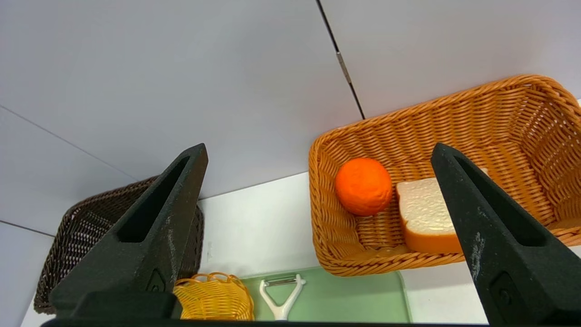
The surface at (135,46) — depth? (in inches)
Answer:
I'd say 12.1 in.
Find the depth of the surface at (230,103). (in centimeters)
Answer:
37.7 cm or so.
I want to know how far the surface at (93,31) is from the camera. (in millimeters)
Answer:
Roughly 294 mm.
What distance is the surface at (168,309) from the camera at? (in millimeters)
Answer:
Depth: 62 mm.
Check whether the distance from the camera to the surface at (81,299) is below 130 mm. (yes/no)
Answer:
Yes
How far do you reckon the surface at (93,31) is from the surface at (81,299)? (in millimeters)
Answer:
It's about 323 mm.
